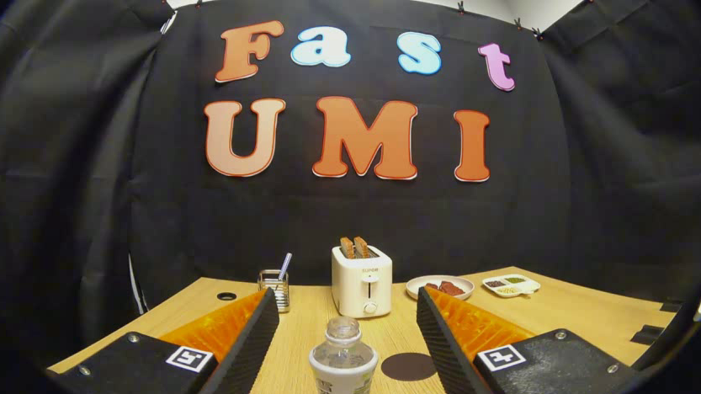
What's the z-distance of the dark round coaster at <408, 366> from the camera? A rough figure will do. Reply in plain English. Answer: Estimated at 33 cm.
Work out how far the white divided tray at <511, 284> is from the camera's viewpoint. A rough figure will do. Reply in plain English. Answer: Looks like 63 cm.
please estimate depth for the white toaster at <361, 280>
A rough figure will do. Reply in plain English. Answer: That's 53 cm.
distance from camera to point <566, 199>? A rough figure will do. Reply in plain English. Answer: Maybe 95 cm.
Depth of point <466, 226> from the viewer? A rough figure will do. Reply in plain English. Answer: Roughly 89 cm.
Say the depth of point <243, 63>. A rough figure will do. Reply in plain English. Answer: Approximately 86 cm.
Find the distance between point <483, 258> and the camera. A rough figure will do. Reply in plain English. Answer: It's roughly 90 cm from the lens.
